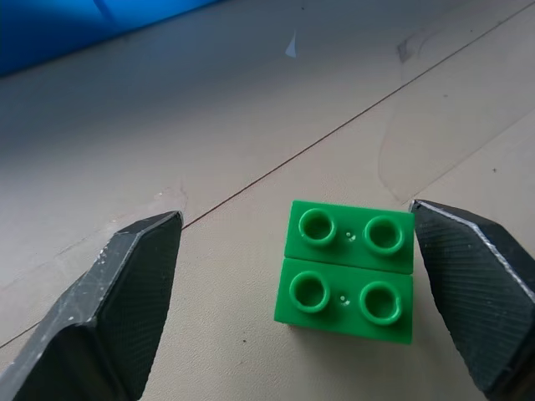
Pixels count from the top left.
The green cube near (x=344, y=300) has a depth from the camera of 0.08 m.
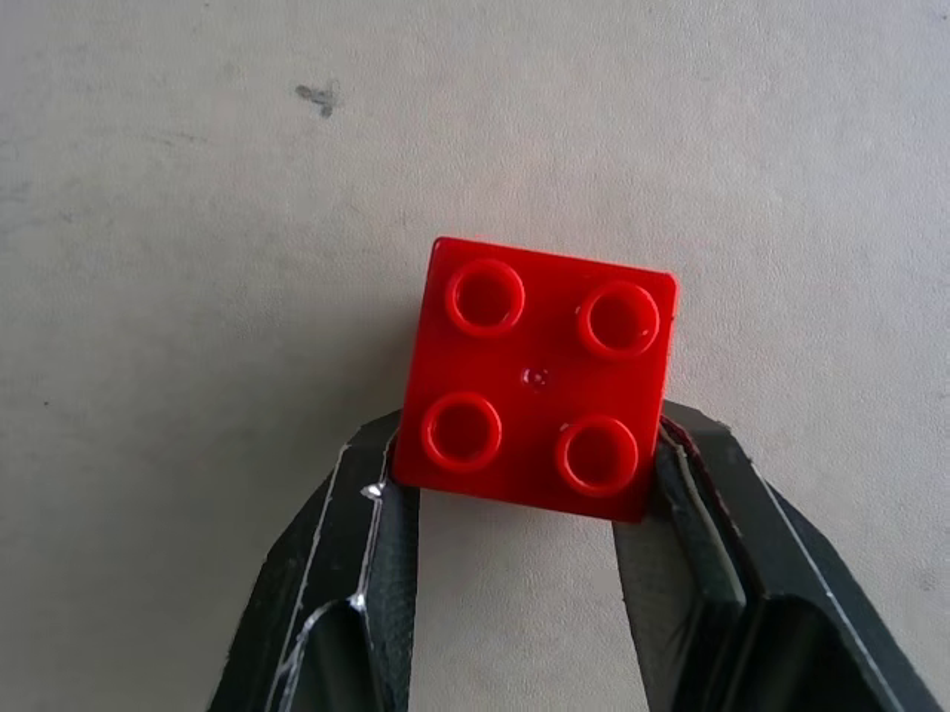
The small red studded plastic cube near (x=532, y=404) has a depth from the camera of 0.07 m.
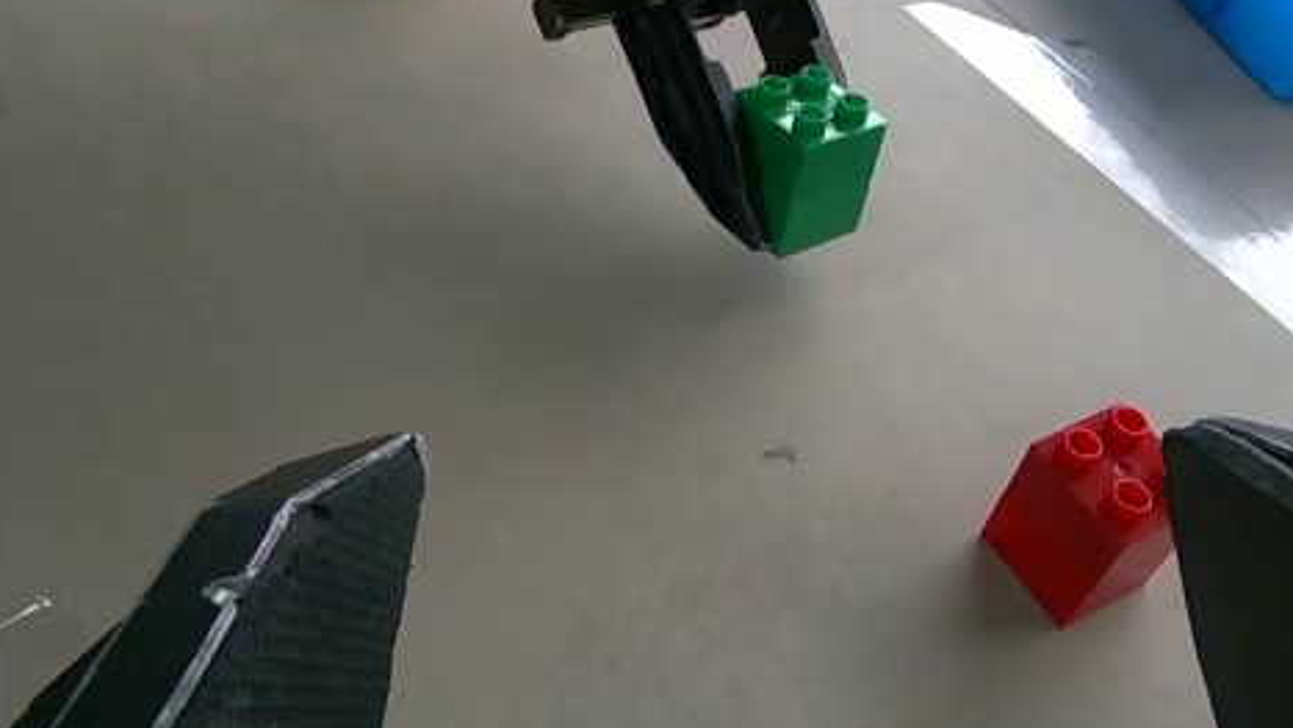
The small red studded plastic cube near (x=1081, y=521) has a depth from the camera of 0.24 m.
